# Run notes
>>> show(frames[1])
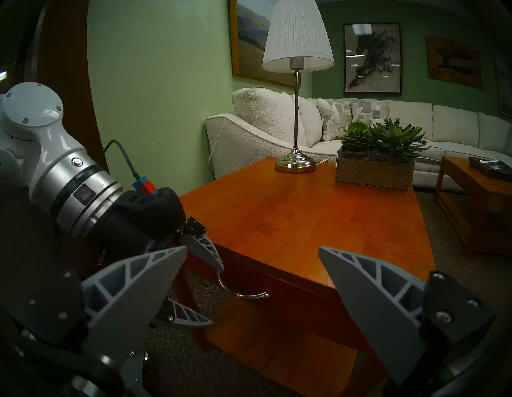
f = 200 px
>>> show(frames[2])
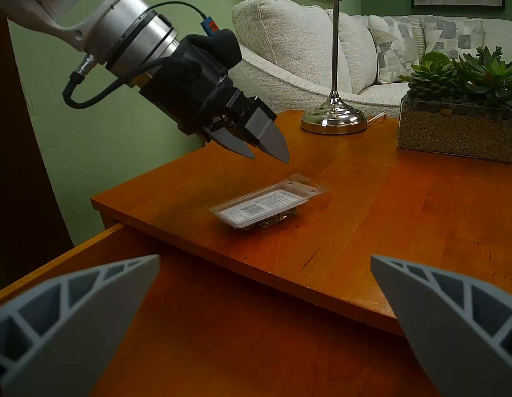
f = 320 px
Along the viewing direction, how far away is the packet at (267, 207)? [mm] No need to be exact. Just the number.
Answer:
358
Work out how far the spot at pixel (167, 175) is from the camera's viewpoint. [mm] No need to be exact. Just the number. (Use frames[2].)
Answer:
516
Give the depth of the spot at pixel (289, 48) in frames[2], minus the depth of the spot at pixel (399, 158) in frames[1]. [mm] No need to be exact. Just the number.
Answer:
539
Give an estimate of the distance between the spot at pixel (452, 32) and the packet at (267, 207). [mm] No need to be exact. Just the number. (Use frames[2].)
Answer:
2537
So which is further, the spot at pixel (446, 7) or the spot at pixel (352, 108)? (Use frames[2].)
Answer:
spot at pixel (446, 7)
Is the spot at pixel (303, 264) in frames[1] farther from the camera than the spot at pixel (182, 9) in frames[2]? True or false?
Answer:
false
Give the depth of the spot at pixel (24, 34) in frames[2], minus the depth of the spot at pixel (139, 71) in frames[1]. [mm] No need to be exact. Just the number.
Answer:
-94
